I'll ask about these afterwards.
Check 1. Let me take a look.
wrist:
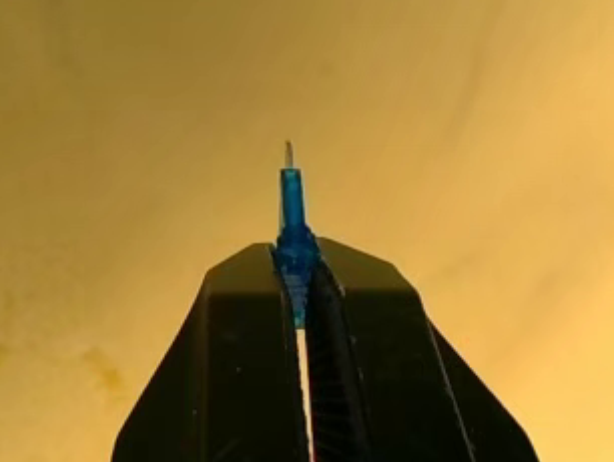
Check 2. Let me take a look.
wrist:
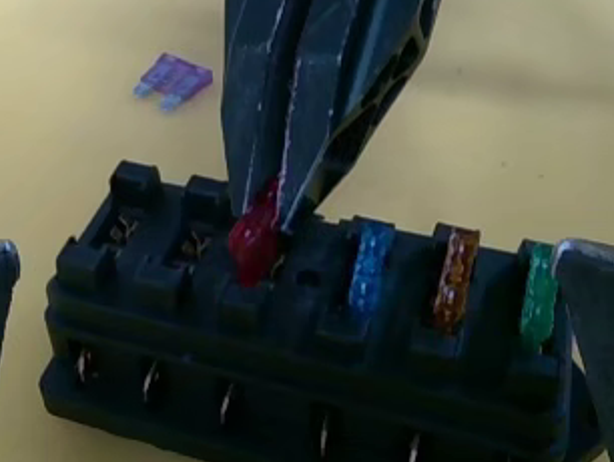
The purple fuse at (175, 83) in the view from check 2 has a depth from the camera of 23 cm.
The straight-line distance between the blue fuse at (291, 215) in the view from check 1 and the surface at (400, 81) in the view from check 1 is 4 cm.
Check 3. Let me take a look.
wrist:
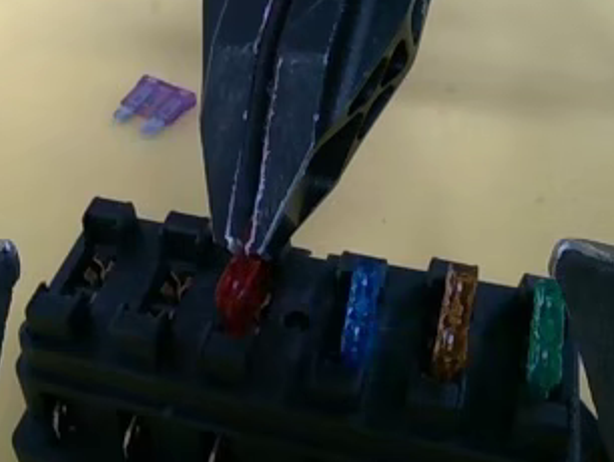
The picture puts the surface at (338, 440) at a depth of 12 cm.
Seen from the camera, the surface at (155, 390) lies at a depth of 13 cm.
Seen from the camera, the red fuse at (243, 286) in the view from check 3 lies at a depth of 13 cm.
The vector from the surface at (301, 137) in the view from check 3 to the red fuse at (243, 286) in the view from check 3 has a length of 3 cm.
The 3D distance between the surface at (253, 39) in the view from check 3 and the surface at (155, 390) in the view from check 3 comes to 6 cm.
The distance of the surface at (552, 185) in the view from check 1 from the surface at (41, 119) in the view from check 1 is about 10 cm.
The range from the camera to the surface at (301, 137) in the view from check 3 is 11 cm.
